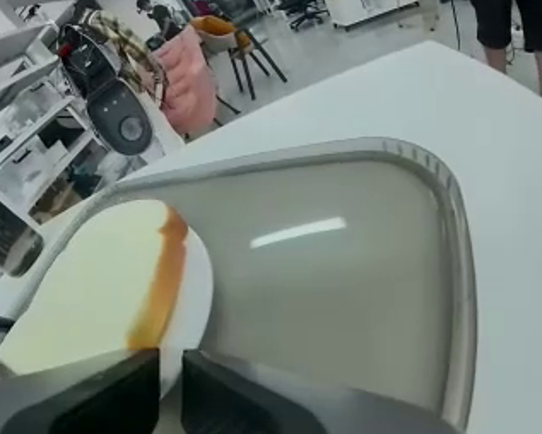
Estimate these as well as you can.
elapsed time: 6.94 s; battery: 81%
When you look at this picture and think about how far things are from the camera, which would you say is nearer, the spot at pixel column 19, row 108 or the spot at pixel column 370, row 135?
The spot at pixel column 370, row 135.
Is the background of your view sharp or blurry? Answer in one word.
Blurry
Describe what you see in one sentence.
A slice of bread on a white plate sits in a metal tray on a white table, with my gripper in front and a room with chairs, shelves and people behind.
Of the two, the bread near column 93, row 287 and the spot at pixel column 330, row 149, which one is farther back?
The spot at pixel column 330, row 149.
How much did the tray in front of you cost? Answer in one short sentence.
I can't tell its cost from the photo.
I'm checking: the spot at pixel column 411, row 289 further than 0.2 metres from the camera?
No.
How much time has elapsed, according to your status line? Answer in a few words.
6.94 s
